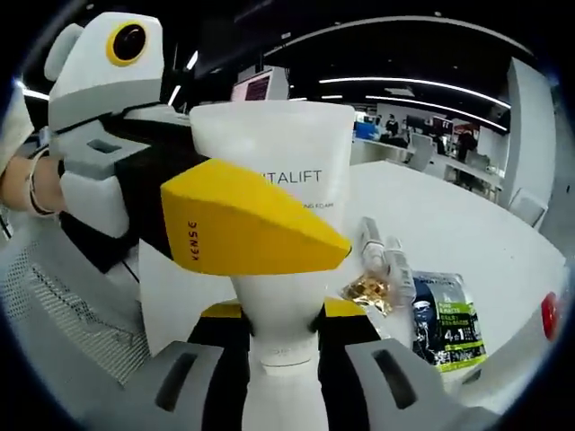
measured depth of the point at 368,234: 27 centimetres
the white plastic tube seen at 274,171 depth: 6 centimetres
sensor-to-point at 410,319 distance: 16 centimetres
straight-line distance the white plastic tube seen at 274,171 to the point at 440,170: 231 centimetres
the point at 426,219 z-depth: 36 centimetres
sensor-to-point at 440,170 distance: 153 centimetres
which farther the point at 375,127 vs the point at 356,214: the point at 375,127
